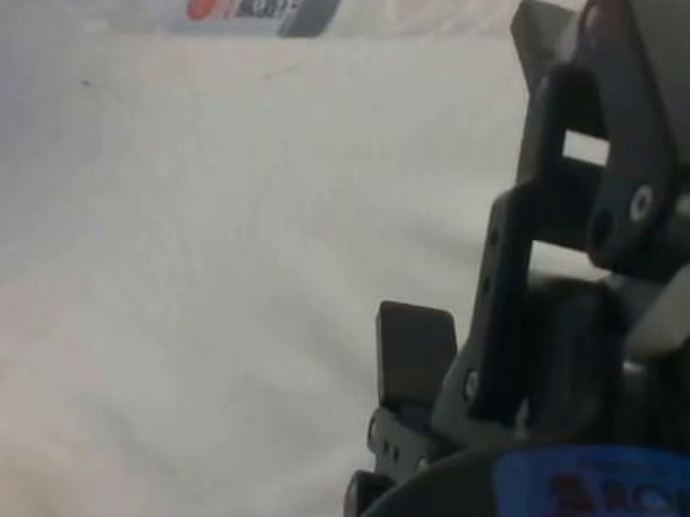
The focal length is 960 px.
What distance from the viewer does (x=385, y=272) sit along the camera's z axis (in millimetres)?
520

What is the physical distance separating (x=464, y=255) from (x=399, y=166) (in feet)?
0.34

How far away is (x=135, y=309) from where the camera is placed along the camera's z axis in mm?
456

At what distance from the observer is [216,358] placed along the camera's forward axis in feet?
1.70

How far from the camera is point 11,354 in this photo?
44.4cm

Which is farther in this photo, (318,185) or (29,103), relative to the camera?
(318,185)

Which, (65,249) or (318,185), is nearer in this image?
(65,249)

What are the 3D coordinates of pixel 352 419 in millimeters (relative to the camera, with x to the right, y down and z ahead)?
(5, 110, 648)

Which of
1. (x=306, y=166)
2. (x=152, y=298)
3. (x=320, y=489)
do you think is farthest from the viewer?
(x=320, y=489)

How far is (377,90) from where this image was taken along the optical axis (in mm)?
408

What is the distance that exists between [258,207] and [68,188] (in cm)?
8.8

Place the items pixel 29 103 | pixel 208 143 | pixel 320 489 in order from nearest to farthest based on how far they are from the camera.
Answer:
pixel 29 103
pixel 208 143
pixel 320 489

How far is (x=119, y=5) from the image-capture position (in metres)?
0.33

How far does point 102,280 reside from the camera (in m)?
0.43

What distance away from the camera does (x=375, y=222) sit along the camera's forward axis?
48.0 centimetres

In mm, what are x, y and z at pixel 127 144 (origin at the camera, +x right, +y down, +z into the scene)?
(-83, -44, 375)

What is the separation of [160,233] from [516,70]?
0.571 feet

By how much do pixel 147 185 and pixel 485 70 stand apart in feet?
0.51

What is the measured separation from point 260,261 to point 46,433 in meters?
0.15

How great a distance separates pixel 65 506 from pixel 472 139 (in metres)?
0.33

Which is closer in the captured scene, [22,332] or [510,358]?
[510,358]

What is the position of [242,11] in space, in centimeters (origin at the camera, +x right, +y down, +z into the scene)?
(-2.7, -6.6, 26.4)

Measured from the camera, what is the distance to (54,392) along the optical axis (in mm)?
480
